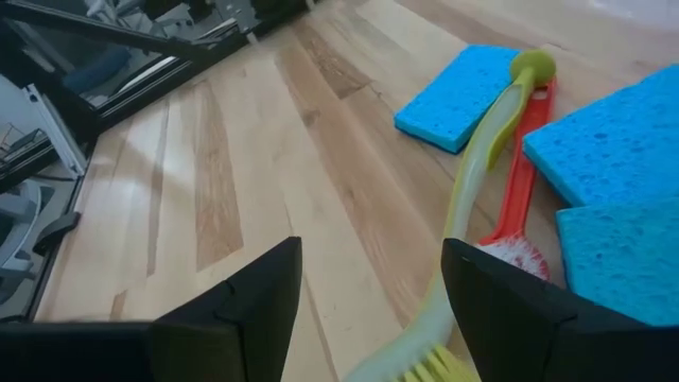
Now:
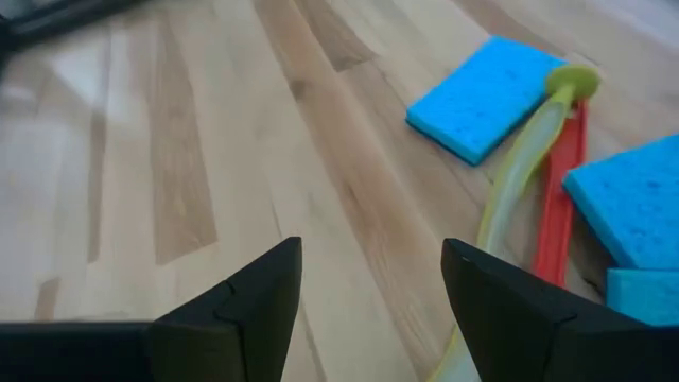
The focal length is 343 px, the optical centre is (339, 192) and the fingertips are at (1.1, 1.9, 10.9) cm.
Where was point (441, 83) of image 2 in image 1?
[423, 91]
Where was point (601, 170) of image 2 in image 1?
[552, 131]
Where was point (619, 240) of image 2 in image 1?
[568, 185]
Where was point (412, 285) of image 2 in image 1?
[401, 261]
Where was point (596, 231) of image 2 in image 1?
[552, 182]
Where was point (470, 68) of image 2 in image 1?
[447, 74]
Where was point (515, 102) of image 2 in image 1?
[486, 93]
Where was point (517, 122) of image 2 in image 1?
[487, 109]
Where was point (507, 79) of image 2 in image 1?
[479, 76]
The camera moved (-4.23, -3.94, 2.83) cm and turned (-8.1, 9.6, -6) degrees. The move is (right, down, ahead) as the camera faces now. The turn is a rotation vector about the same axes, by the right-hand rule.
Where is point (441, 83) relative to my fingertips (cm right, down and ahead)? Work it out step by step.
In image 1: (423, 91)
Lens distortion: small
Corrected for the turn = (423, 91) rotated by (8.1, -9.6, 6) degrees = (379, 46)
Shift in x = 379 - 441 = -62 px
Pixels from centre = 379 - 339 = 40 px
Depth = (focal length * move right - pixels from centre * move ahead) / shift = (343 * (-4.23) - 40 * 2.83) / (-62) = (-1450.89 - 113.2) / (-62) = -1564.09 / (-62) = 25.2 cm
Right of the camera = (x - centre x) * depth / focal length = (441 - 339) * 25.2 / 343 = 7.5 cm
Down from the camera = (y - centre y) * depth / focal length = (83 - 192) * 25.2 / 343 = -8.0 cm
Offset = (right, down, depth) - fingertips = (7.5, -8.0, 25.2) - (1.1, 1.9, 10.9) = (6.4, -9.9, 14.3) cm
Between the fingers? no
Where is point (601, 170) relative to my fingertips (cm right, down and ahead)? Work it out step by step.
In image 1: (552, 131)
Lens distortion: small
Corrected for the turn = (552, 131) rotated by (8.1, -9.6, 6) degrees = (491, 106)
Shift in x = 491 - 601 = -110 px
Pixels from centre = 491 - 339 = 152 px
Depth = (focal length * move right - pixels from centre * move ahead) / shift = (343 * (-4.23) - 152 * 2.83) / (-110) = (-1450.89 - 430.16) / (-110) = -1881.05 / (-110) = 17.1 cm
Right of the camera = (x - centre x) * depth / focal length = (601 - 339) * 17.1 / 343 = 13.1 cm
Down from the camera = (y - centre y) * depth / focal length = (170 - 192) * 17.1 / 343 = -1.1 cm
Offset = (right, down, depth) - fingertips = (13.1, -1.1, 17.1) - (1.1, 1.9, 10.9) = (12.0, -3.0, 6.2) cm
Between the fingers? no
